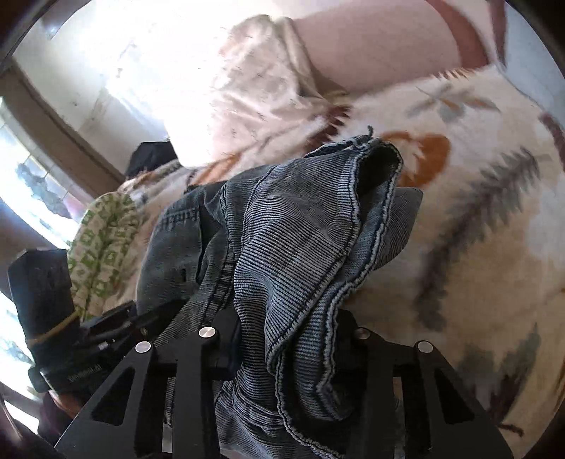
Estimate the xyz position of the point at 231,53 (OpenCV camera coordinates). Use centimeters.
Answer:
(-10.8, -39.4, 33.6)

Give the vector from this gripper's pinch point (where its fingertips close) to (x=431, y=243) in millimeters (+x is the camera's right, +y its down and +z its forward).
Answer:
(120, -31, 15)

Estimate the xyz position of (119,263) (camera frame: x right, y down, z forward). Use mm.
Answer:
(-418, 72, 446)

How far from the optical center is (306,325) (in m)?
0.071

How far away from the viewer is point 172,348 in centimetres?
6.7

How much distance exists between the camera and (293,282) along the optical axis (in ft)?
0.253

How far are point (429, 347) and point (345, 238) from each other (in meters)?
0.056

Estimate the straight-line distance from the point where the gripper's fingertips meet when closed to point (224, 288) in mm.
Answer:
37

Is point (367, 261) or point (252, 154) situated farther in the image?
point (252, 154)

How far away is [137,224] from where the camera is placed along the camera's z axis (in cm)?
52.8

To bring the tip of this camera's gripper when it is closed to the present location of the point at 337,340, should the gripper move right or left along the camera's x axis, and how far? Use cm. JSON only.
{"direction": "right", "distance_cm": 2.0}

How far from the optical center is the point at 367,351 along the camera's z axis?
0.210ft

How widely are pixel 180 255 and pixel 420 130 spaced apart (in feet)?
0.971

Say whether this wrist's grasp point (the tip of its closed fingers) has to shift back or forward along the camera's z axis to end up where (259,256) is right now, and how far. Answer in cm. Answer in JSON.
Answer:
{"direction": "back", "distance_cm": 4.4}

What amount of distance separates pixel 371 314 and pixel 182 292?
142mm

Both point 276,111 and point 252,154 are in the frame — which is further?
point 252,154

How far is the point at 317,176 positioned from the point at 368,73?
0.394 m

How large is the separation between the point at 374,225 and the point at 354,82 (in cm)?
41.1

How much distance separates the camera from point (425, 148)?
18.8cm

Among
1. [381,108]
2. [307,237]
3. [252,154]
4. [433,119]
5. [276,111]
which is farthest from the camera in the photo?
[252,154]

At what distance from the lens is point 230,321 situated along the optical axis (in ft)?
0.282

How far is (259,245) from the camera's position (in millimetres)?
86

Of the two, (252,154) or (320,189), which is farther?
(252,154)

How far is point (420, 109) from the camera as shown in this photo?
0.735 ft

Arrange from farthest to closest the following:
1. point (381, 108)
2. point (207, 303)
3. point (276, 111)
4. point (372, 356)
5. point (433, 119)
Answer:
point (276, 111) > point (381, 108) > point (433, 119) > point (207, 303) > point (372, 356)

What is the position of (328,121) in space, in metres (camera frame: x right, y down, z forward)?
(0.077, -0.183, 0.309)

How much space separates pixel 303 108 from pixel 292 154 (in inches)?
3.90
